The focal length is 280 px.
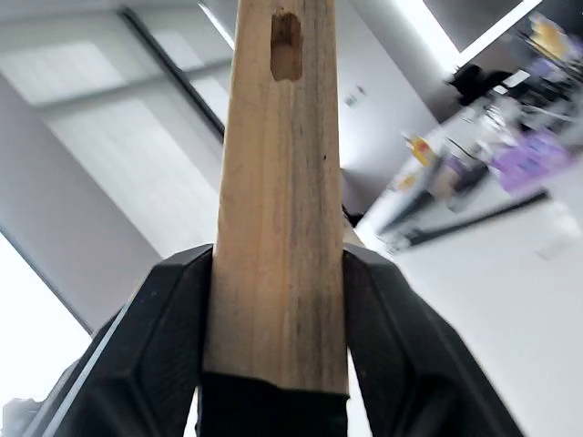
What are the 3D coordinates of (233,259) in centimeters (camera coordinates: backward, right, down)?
(-8.5, -1.5, 0.7)

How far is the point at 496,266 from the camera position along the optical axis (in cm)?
43.3

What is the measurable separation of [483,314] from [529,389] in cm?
12.4

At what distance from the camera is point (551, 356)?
27.0 centimetres

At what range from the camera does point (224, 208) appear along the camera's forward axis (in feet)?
0.297

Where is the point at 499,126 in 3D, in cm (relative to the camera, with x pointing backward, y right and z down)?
(-70.2, 55.1, -27.6)

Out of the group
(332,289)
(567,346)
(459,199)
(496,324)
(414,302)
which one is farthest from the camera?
(459,199)

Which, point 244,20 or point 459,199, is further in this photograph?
point 459,199

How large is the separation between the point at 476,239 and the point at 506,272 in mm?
142

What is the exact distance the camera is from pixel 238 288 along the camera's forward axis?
0.083m

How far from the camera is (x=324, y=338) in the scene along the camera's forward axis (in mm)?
79

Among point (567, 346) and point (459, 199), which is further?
point (459, 199)

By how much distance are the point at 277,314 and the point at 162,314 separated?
3.2cm

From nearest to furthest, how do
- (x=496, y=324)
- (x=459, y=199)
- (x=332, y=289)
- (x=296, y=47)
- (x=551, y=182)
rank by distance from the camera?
(x=332, y=289), (x=296, y=47), (x=496, y=324), (x=551, y=182), (x=459, y=199)

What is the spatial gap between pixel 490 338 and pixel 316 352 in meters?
0.364

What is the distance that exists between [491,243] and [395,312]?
21.67 inches

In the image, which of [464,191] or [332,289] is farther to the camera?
[464,191]

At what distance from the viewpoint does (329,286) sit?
0.083 metres

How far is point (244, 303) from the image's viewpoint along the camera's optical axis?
8.1cm

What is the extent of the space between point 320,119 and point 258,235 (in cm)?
4.7

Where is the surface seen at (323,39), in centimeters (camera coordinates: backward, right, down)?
(-10.5, 1.6, -7.4)

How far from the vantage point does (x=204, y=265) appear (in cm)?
8.4

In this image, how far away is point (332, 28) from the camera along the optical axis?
4.29 inches
